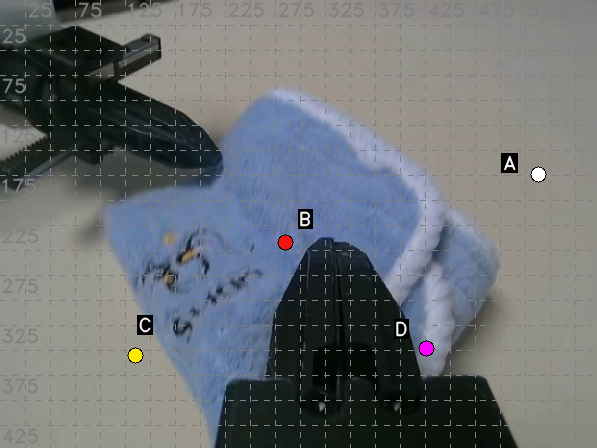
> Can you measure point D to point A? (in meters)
0.152
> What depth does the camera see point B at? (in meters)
0.163
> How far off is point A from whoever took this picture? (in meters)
0.213
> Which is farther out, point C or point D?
point C
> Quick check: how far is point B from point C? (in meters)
0.076
